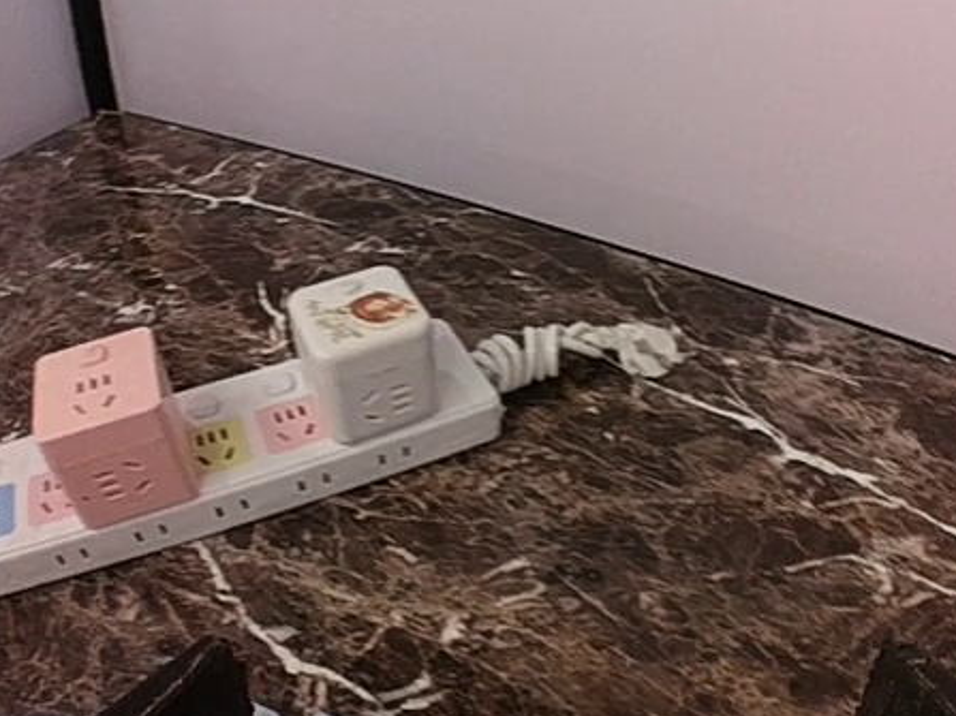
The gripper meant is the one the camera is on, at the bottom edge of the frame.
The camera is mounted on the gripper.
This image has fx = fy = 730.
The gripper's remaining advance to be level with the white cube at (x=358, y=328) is 21.7 centimeters.
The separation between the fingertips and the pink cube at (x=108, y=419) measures 24.2 centimeters.
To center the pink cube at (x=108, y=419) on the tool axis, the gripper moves 18.0 centimeters left and 5.9 centimeters down.
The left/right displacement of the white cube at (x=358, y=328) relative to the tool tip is 8.7 centimeters left.
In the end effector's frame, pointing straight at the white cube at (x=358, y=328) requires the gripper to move down.
